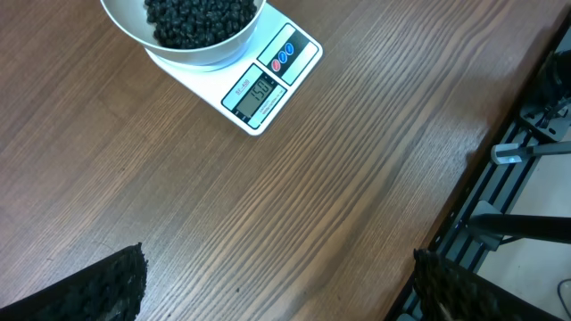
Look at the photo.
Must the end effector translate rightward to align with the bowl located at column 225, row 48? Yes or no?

No.

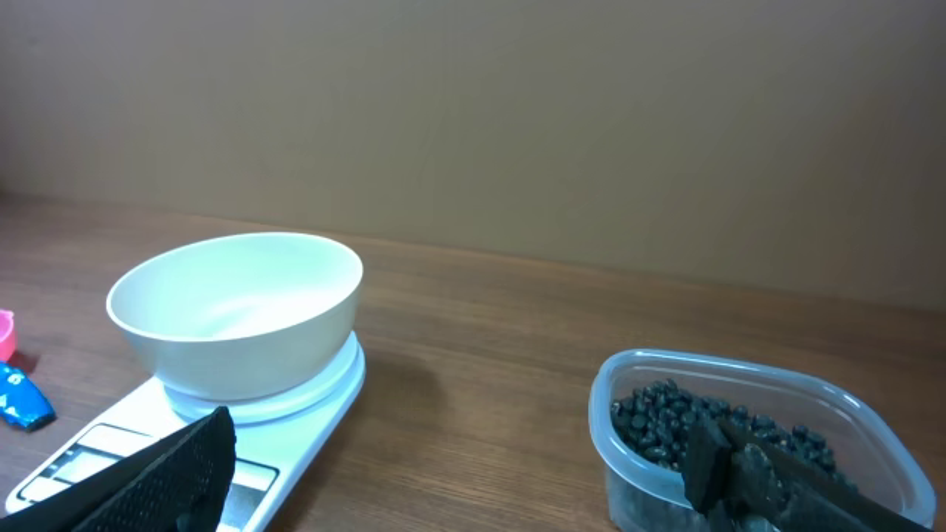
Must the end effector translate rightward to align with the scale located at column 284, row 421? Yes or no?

No.

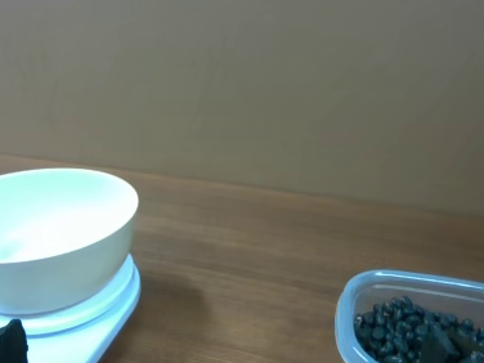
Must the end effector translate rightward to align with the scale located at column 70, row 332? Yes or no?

No.

